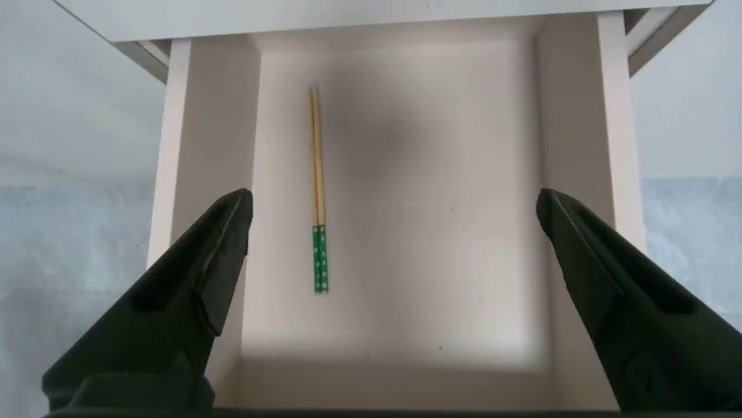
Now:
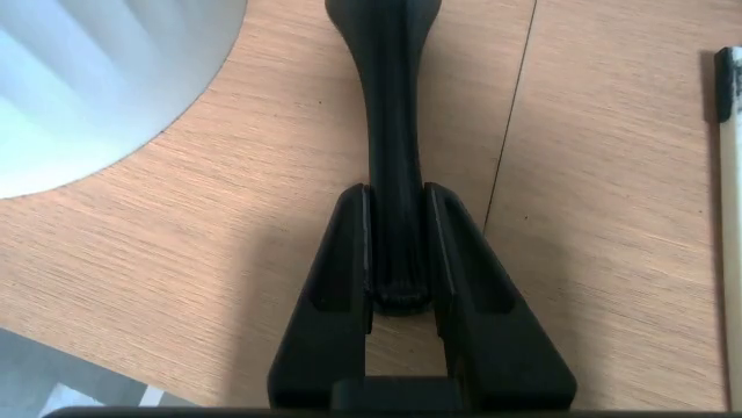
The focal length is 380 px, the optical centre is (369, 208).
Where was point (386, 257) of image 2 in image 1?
moved
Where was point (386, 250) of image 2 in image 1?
moved
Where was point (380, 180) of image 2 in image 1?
moved
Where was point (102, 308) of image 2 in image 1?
out of view
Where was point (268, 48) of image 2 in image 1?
out of view
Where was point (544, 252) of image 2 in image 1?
out of view
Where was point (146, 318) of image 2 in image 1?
out of view
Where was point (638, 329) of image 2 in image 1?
out of view
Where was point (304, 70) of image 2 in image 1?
out of view
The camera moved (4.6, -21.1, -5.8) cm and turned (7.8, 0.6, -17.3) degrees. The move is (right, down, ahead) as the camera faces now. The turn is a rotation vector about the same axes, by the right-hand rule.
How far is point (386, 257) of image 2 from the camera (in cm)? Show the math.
Same point in image 1: it moved, so can't triangulate
Estimated depth ≈ 11.4 cm
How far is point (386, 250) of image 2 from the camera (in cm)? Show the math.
Same point in image 1: it moved, so can't triangulate
Estimated depth ≈ 11.4 cm
